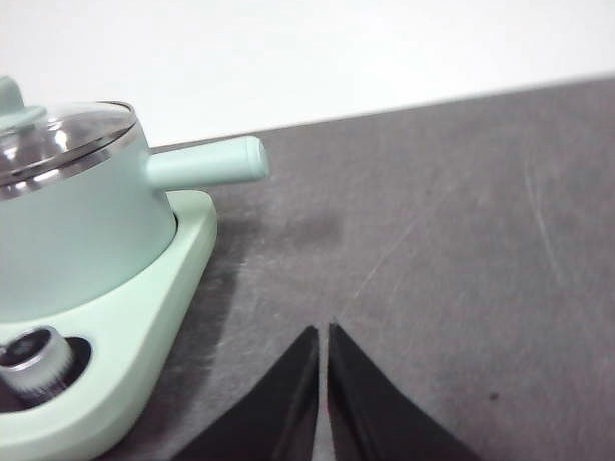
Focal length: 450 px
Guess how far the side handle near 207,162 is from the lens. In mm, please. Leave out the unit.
306
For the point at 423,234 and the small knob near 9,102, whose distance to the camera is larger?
point at 423,234
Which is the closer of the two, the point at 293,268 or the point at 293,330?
point at 293,330
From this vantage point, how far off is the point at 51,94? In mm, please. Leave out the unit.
715
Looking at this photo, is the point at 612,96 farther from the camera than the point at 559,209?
Yes.
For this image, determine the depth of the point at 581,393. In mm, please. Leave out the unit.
231
